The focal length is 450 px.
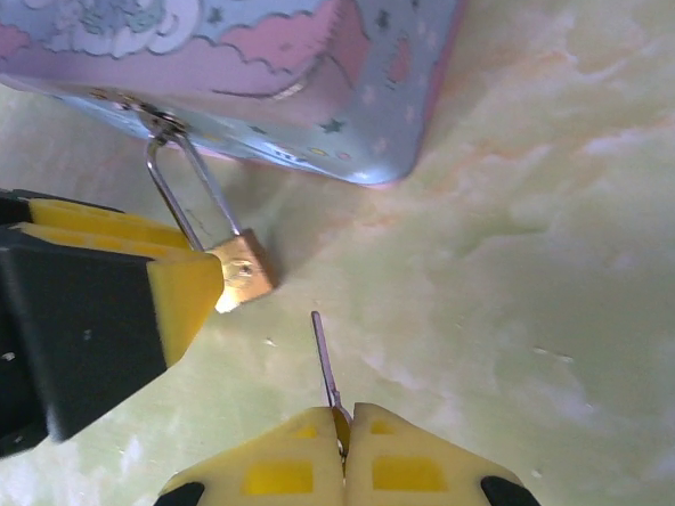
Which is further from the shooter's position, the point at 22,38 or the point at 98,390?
the point at 22,38

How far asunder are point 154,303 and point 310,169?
77 mm

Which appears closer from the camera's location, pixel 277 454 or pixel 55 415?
pixel 277 454

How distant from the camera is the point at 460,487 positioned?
0.06 metres

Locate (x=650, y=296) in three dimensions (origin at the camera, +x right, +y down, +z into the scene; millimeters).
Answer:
(88, 12, 124)

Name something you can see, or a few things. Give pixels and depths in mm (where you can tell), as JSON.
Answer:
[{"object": "padlock", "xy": [245, 269], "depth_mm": 175}, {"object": "key", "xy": [324, 359]}]

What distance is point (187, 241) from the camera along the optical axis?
0.18 m

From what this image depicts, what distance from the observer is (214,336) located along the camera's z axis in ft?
0.62

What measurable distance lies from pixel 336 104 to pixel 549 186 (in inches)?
3.00

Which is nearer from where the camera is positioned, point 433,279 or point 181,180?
point 433,279

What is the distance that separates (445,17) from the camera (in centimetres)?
15.2

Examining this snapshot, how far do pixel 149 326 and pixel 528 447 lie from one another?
0.12 meters

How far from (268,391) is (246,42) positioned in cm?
12.4

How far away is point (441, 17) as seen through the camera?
0.488ft

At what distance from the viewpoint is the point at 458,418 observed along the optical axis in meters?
0.14

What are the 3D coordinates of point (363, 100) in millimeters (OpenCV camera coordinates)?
(7, -41, 119)

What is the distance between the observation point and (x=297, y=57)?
0.10 metres

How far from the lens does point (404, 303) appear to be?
0.16 m
